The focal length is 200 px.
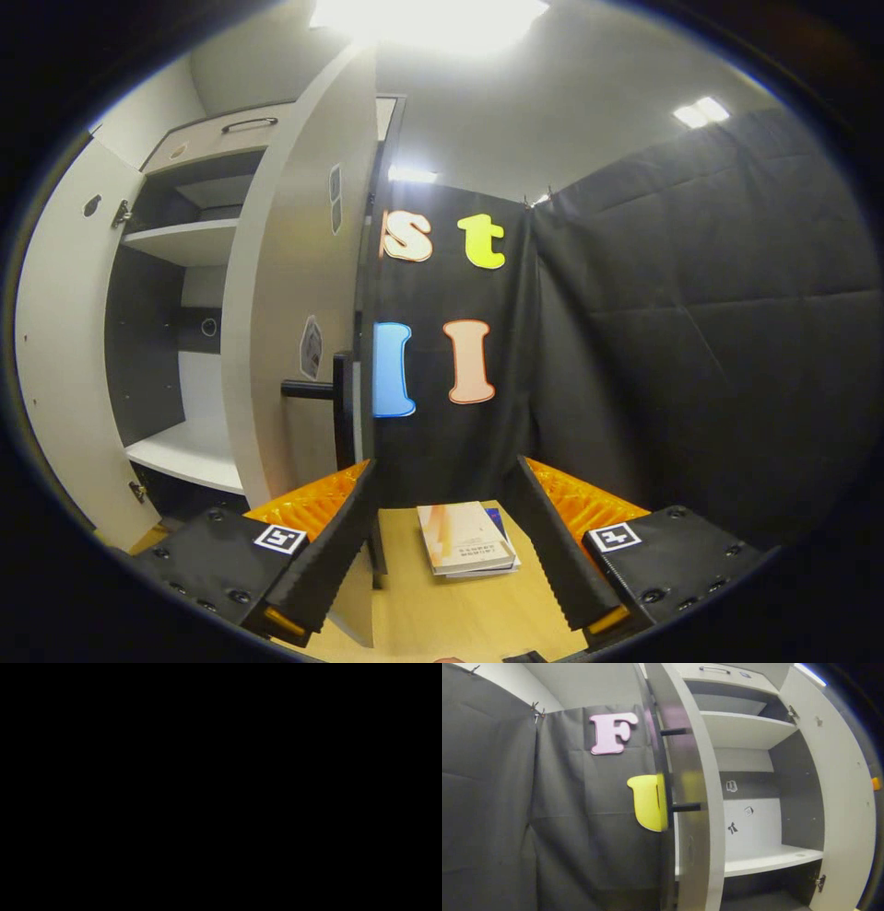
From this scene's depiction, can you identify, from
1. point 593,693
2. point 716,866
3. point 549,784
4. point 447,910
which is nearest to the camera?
point 716,866

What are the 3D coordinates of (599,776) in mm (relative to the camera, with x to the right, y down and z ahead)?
(-314, -64, 934)

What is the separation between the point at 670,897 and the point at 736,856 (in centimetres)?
40.9

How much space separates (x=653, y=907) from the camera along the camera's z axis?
2.483 feet

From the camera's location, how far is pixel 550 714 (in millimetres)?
1087

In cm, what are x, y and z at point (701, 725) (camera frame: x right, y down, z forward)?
(4.4, -7.1, 18.7)

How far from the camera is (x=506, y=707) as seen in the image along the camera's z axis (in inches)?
29.97

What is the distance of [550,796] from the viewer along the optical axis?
83.4 centimetres

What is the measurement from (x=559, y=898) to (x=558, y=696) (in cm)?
298.9

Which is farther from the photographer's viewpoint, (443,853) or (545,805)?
(545,805)

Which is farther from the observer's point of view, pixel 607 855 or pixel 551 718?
pixel 551 718

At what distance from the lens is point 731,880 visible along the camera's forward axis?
621 mm

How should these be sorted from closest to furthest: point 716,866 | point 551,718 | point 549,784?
1. point 716,866
2. point 549,784
3. point 551,718

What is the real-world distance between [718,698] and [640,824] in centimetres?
71.5

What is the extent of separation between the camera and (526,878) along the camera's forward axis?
1.974 feet

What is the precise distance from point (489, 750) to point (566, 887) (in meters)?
0.846

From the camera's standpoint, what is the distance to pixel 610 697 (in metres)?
2.655

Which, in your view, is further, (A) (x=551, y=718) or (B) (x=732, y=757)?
(A) (x=551, y=718)

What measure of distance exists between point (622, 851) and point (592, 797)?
32.6 cm

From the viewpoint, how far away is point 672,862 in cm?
38.1

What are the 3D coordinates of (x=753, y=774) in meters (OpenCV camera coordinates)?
(0.384, -0.078, 0.749)

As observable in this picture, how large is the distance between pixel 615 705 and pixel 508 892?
53.78 inches

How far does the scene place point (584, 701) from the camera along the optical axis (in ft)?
8.677
